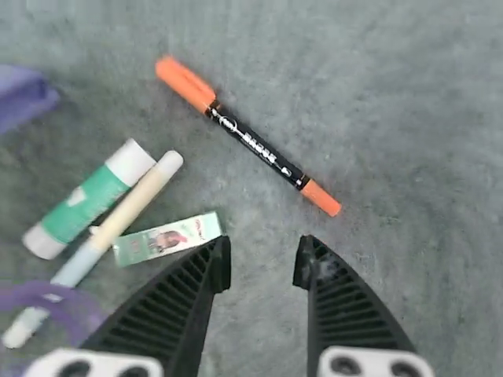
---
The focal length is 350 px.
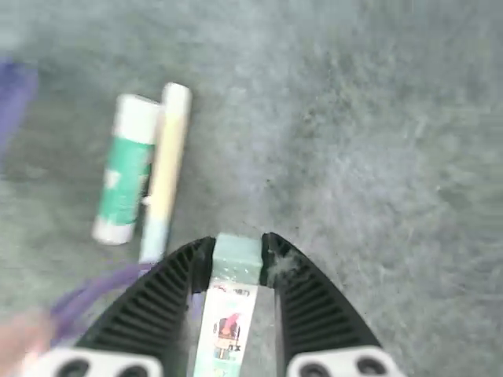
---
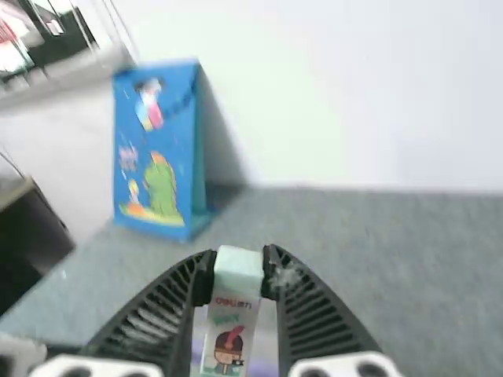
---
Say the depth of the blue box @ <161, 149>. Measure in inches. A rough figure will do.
22 inches.
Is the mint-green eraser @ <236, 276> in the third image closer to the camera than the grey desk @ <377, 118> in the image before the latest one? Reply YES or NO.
YES.
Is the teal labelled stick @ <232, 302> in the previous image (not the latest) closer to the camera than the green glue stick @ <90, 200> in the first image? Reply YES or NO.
YES.
